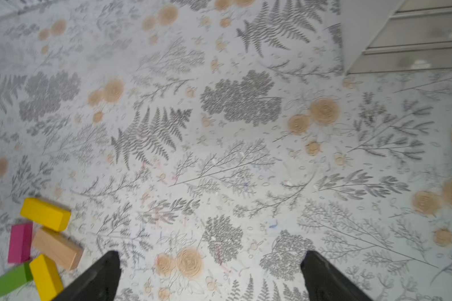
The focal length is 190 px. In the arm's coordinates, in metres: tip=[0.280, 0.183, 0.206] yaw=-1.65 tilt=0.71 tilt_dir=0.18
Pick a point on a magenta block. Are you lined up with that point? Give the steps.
Magenta block: at (21, 231)
Going straight down, the gripper lands at: (241, 220)
Gap right in the picture ≈ -0.384 m
Gap up in the picture ≈ -0.026 m
Picture right, in the arm's axes = (cos(yaw), sin(yaw)) = (cos(-1.65), sin(-1.65)) = (-0.079, -0.997)
Picture up, in the arm's axes = (-sin(yaw), cos(yaw)) = (0.997, -0.079)
Move = gap right × picture right + gap up × picture up = -0.384 × (-0.079, -0.997) + (-0.026) × (0.997, -0.079) = (0.004, 0.385) m
Goal = tip + move = (0.280, 0.183) + (0.004, 0.385) = (0.284, 0.568) m
Distance to move = √(0.004² + 0.385²) = 0.385 m
Lined up (within 0.02 m)? 0.385 ≥ 0.02, so no
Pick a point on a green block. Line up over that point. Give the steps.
Green block: at (18, 276)
Going straight down, the gripper lands at: (241, 220)
Gap right in the picture ≈ -0.377 m
Gap up in the picture ≈ -0.094 m
Picture right, in the arm's axes = (cos(yaw), sin(yaw)) = (cos(-1.65), sin(-1.65)) = (-0.079, -0.997)
Picture up, in the arm's axes = (-sin(yaw), cos(yaw)) = (0.997, -0.079)
Move = gap right × picture right + gap up × picture up = -0.377 × (-0.079, -0.997) + (-0.094) × (0.997, -0.079) = (-0.064, 0.383) m
Goal = tip + move = (0.280, 0.183) + (-0.064, 0.383) = (0.216, 0.566) m
Distance to move = √((-0.064)² + 0.383²) = 0.388 m
Already lined up (within 0.02 m)? 0.388 ≥ 0.02, so no
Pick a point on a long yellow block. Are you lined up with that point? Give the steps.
Long yellow block: at (44, 213)
Going straight down, the gripper lands at: (241, 220)
Gap right in the picture ≈ -0.339 m
Gap up in the picture ≈ 0.003 m
Picture right, in the arm's axes = (cos(yaw), sin(yaw)) = (cos(-1.65), sin(-1.65)) = (-0.079, -0.997)
Picture up, in the arm's axes = (-sin(yaw), cos(yaw)) = (0.997, -0.079)
Move = gap right × picture right + gap up × picture up = -0.339 × (-0.079, -0.997) + 0.003 × (0.997, -0.079) = (0.030, 0.338) m
Goal = tip + move = (0.280, 0.183) + (0.030, 0.338) = (0.310, 0.521) m
Distance to move = √(0.030² + 0.338²) = 0.339 m
Lined up (within 0.02 m)? 0.339 ≥ 0.02, so no
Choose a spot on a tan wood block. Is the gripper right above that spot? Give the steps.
Tan wood block: at (50, 242)
Going straight down, the gripper lands at: (241, 220)
Gap right in the picture ≈ -0.319 m
Gap up in the picture ≈ -0.039 m
Picture right, in the arm's axes = (cos(yaw), sin(yaw)) = (cos(-1.65), sin(-1.65)) = (-0.079, -0.997)
Picture up, in the arm's axes = (-sin(yaw), cos(yaw)) = (0.997, -0.079)
Move = gap right × picture right + gap up × picture up = -0.319 × (-0.079, -0.997) + (-0.039) × (0.997, -0.079) = (-0.014, 0.321) m
Goal = tip + move = (0.280, 0.183) + (-0.014, 0.321) = (0.266, 0.504) m
Distance to move = √((-0.014)² + 0.321²) = 0.321 m
Lined up (within 0.02 m)? 0.321 ≥ 0.02, so no
